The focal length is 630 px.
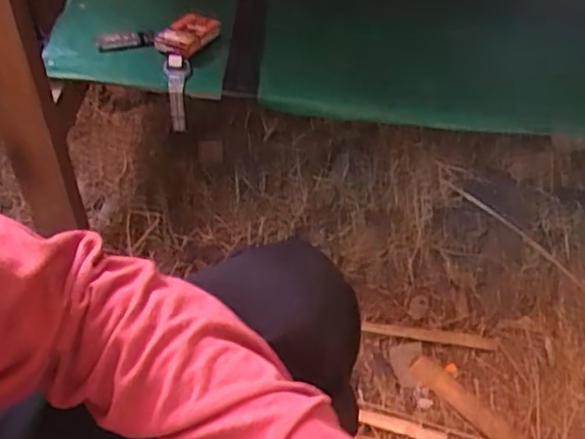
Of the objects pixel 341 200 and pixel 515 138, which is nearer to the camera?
pixel 341 200

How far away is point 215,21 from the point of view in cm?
81.8

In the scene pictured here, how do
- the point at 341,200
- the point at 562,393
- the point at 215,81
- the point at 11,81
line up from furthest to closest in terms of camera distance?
the point at 341,200 > the point at 562,393 > the point at 215,81 > the point at 11,81

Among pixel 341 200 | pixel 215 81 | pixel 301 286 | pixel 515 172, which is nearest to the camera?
pixel 301 286

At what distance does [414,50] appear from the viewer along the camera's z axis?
3.765 ft

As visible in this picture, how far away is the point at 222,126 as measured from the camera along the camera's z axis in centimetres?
101.0

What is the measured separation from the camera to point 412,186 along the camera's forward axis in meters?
1.02

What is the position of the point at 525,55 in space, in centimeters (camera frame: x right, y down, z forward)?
(40.1, -28.2, 108.5)

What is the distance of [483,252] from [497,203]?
0.10 m

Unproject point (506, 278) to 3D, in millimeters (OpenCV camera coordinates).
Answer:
(344, 95, 1016)

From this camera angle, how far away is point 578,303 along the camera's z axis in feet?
3.24

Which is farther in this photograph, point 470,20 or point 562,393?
point 470,20

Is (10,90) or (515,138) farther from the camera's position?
(515,138)

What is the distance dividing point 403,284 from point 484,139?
13.45 inches

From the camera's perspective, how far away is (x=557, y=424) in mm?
874

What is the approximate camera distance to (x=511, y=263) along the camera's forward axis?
1.03 metres

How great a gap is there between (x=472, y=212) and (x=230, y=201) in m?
0.41

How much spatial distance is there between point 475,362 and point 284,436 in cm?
68.4

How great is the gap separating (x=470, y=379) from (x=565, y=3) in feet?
2.05

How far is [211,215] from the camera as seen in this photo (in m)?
0.98

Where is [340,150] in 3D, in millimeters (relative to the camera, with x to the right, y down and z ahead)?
(83, -120, 1103)

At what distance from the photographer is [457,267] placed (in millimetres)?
1022

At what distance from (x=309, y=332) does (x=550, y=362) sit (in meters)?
0.63
